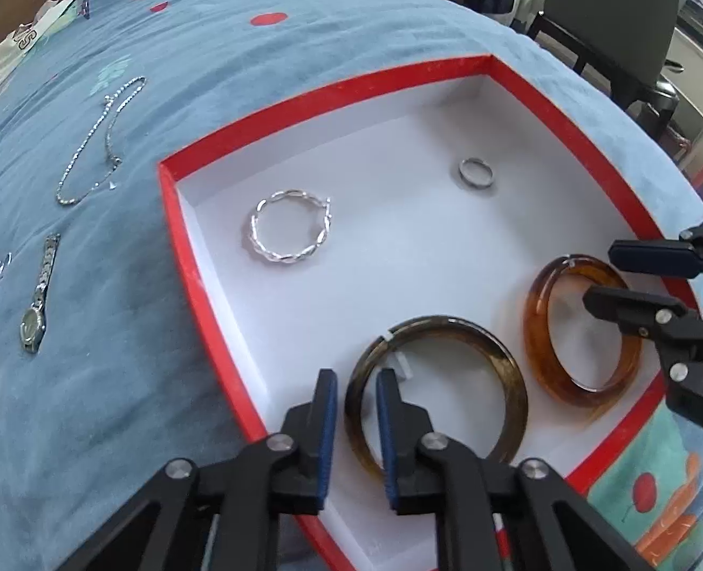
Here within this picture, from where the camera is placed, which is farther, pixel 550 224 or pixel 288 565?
pixel 550 224

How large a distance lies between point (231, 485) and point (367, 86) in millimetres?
179

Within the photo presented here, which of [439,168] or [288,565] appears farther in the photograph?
[439,168]

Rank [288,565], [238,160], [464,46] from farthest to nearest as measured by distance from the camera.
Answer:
1. [464,46]
2. [238,160]
3. [288,565]

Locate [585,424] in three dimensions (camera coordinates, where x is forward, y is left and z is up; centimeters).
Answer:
(11.5, -10.8, -6.3)

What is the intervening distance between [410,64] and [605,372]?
7.47 inches

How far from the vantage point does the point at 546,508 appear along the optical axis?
51 mm

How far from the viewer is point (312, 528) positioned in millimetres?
80

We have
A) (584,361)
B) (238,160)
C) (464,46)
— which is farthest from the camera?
(464,46)

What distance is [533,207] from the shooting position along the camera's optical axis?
159 mm

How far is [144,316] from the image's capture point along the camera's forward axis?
0.128 m

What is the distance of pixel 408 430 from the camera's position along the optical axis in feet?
0.276

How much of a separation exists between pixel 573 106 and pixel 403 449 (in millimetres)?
291

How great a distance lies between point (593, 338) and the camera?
0.431 ft

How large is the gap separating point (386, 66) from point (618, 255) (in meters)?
0.210

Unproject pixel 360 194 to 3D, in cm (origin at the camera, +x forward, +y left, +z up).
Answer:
(16.1, -0.4, 4.5)

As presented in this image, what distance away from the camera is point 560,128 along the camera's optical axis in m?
0.146

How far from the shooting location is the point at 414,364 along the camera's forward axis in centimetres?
13.1

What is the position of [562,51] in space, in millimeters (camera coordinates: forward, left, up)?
(1111, -1072, 1208)

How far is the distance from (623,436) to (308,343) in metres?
0.144

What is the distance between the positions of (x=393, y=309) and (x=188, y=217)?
0.343ft

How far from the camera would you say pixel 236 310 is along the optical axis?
0.138 m

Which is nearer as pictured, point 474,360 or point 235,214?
point 474,360
